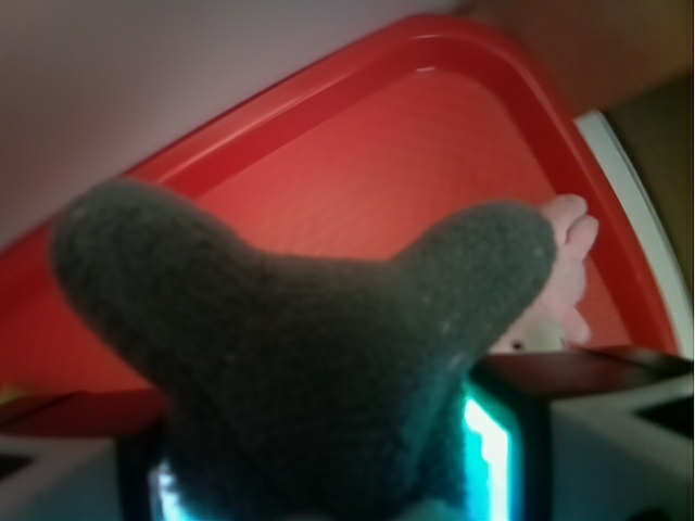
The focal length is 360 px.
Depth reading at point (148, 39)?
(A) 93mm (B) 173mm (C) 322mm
(A)
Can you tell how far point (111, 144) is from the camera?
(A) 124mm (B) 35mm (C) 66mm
(A)
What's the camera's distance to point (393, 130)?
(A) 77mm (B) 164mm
(B)
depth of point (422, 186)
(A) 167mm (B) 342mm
(A)
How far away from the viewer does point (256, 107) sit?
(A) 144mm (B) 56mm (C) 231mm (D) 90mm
(A)
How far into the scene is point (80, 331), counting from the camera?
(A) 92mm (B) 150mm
(B)
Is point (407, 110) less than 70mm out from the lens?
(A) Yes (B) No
(B)
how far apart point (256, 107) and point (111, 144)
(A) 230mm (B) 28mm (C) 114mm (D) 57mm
(D)
